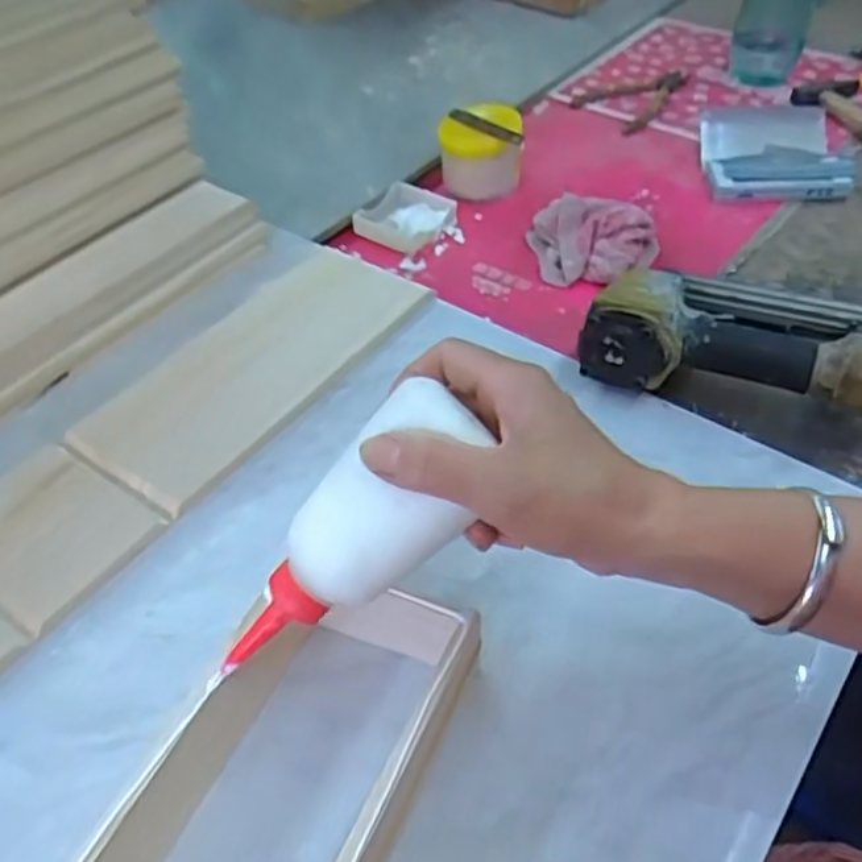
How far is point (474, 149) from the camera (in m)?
0.73
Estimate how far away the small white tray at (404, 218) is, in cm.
73.8
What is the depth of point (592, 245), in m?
0.65
